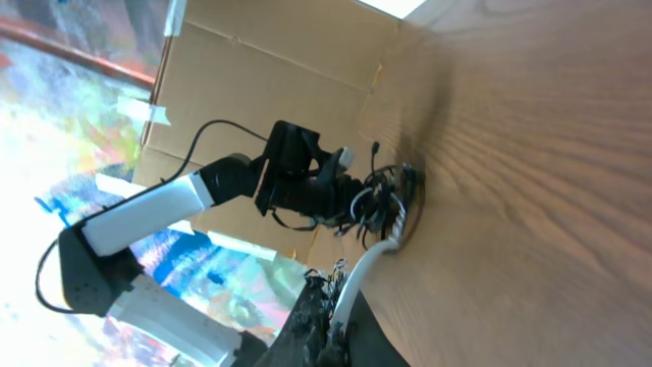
depth at the point at (224, 320): 1169 millimeters
the point at (327, 213) depth (from camera): 502 millimeters
the point at (329, 210) to the point at (568, 92) dist: 325 millimeters
closer to camera (the point at (329, 210) vs the point at (150, 351)): the point at (329, 210)
